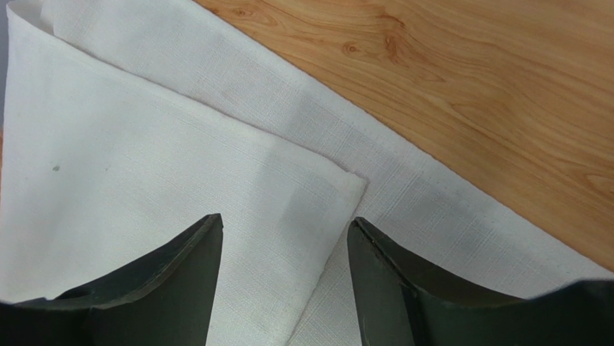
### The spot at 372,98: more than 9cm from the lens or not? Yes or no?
yes

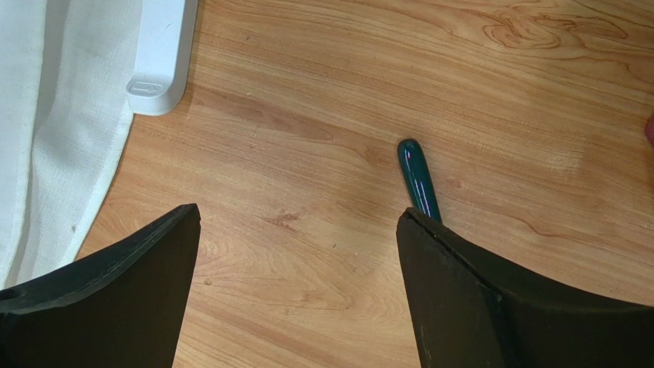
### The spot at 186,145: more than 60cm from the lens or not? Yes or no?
no

